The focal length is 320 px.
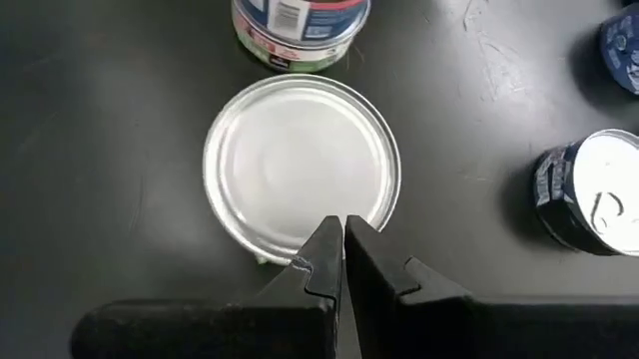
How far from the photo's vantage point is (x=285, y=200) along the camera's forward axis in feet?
0.437

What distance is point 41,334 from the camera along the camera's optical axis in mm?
159

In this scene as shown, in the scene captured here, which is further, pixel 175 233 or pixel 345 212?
pixel 175 233

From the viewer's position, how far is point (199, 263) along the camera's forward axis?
0.181 m

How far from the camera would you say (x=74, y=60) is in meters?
0.189

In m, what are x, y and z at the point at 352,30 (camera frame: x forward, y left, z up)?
(0.191, -0.021, 0.086)

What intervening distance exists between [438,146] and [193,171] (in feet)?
0.537

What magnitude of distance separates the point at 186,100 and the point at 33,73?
0.084m

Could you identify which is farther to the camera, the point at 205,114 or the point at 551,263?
the point at 551,263

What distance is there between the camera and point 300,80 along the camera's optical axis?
0.454 feet

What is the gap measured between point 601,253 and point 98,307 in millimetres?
306

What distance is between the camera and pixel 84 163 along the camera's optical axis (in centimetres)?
17.9

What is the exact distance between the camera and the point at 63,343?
16.1 cm

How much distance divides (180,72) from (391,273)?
0.616 ft

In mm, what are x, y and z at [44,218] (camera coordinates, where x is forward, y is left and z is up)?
(170, 145, -22)

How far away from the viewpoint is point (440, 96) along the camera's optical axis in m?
0.237

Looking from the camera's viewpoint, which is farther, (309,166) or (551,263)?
(551,263)
